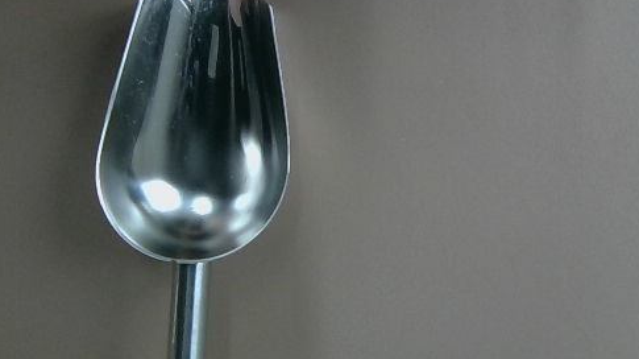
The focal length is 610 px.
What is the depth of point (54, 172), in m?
0.347
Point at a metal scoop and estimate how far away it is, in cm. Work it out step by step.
Location: (194, 143)
Opposite edges: (97, 188), (261, 229)
Span in the image = √((261 - 97)² + (229 - 188)²) = 169 px
Real span ≈ 8.5 cm
Distance from the camera = focal length · real span / span in the image = 610 · 8.5 / 169 = 30.7 cm
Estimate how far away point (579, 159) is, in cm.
35.8
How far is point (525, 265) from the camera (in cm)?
36.3
